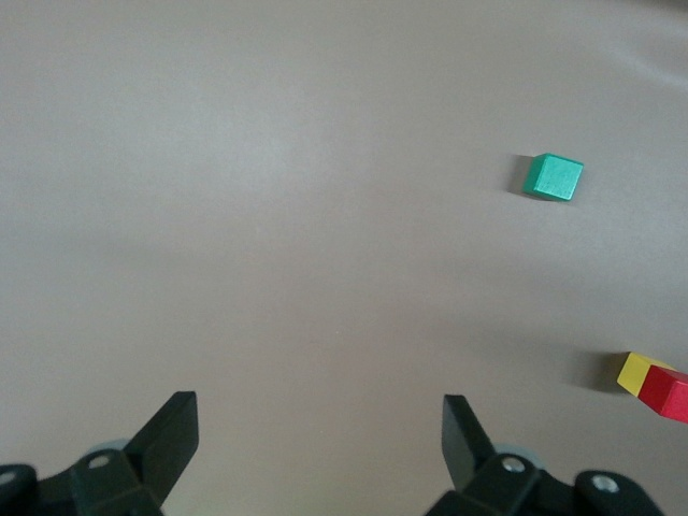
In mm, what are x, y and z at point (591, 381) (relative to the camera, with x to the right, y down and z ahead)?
(356, 172, 602)

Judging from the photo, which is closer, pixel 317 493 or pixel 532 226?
pixel 532 226

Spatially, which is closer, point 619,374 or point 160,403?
point 619,374

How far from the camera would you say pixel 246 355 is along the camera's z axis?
0.643 meters

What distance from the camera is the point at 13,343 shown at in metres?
0.677

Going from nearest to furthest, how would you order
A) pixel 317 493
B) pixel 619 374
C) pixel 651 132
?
1. pixel 651 132
2. pixel 619 374
3. pixel 317 493

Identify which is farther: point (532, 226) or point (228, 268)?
point (228, 268)

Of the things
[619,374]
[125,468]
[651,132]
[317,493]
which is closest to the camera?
[125,468]

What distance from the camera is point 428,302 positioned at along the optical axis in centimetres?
60.6

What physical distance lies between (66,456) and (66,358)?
0.574 feet

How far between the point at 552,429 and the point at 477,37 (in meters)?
0.568

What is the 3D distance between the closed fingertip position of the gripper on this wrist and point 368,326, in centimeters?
45.7

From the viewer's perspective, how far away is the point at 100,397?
0.677 meters

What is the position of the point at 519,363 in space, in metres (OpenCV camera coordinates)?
(0.253, 0.148, 0.608)

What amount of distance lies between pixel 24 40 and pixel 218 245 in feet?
1.338

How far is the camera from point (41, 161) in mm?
628

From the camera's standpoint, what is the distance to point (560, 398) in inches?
23.97

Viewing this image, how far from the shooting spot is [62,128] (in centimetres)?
61.7

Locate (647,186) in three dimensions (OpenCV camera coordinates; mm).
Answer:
(405, -103, 557)

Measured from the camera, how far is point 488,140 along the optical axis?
1.857ft

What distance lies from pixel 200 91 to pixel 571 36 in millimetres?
507

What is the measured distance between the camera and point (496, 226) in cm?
58.2

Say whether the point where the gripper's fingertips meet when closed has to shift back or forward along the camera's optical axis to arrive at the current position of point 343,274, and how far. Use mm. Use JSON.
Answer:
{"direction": "forward", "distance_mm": 447}

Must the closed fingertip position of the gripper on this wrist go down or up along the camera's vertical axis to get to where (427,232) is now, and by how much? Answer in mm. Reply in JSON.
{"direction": "up", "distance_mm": 105}

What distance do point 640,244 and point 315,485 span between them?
60.1cm

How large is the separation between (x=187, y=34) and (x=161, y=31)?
3.8cm

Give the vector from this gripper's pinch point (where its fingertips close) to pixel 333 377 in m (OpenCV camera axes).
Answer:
(-0.010, 0.113, 0.471)
